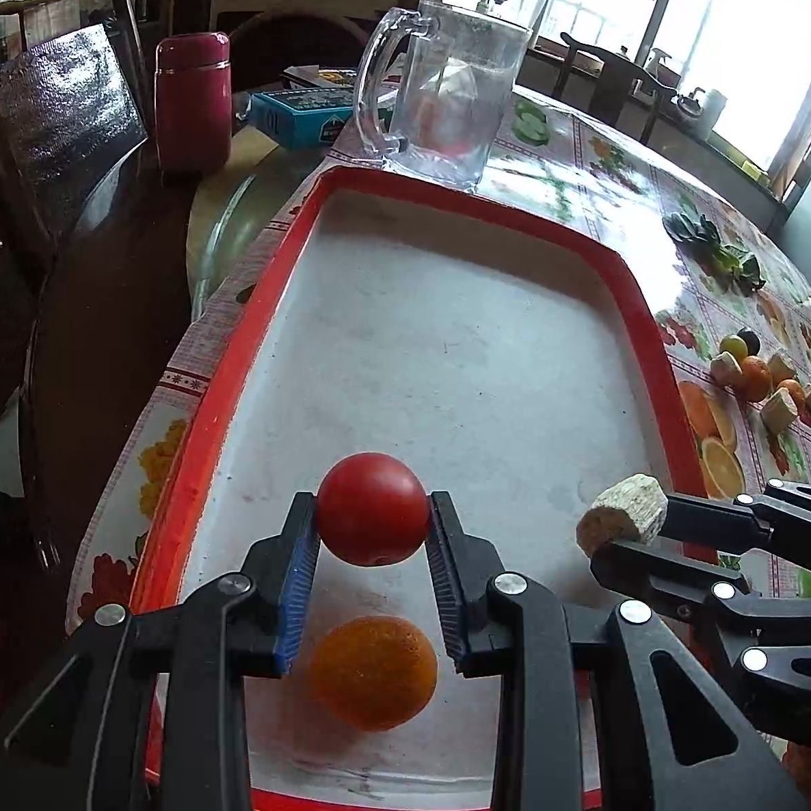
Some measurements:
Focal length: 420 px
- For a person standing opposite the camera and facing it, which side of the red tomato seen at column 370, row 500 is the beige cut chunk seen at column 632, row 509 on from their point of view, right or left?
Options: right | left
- left
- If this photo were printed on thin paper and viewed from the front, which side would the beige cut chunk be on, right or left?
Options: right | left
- right
